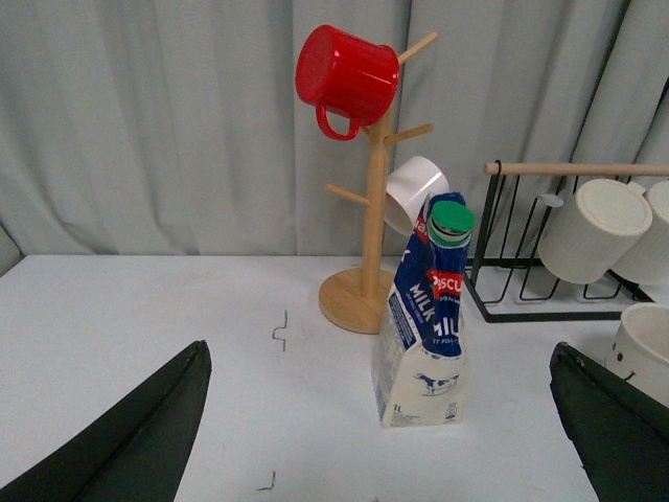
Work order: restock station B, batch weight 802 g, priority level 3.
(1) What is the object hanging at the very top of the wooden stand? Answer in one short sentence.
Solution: It is a red mug.
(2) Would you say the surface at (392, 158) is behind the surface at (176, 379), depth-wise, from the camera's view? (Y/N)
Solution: Y
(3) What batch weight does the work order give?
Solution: 802 g
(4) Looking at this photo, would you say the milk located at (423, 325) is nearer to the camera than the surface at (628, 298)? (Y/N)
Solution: Y
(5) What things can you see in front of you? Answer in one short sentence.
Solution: I see a red mug and a white mug on a wooden stand, a milk carton, a black rack with a wooden rail, more white cups, a white table and a grey curtain.
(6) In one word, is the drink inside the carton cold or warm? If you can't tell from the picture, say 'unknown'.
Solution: Unknown
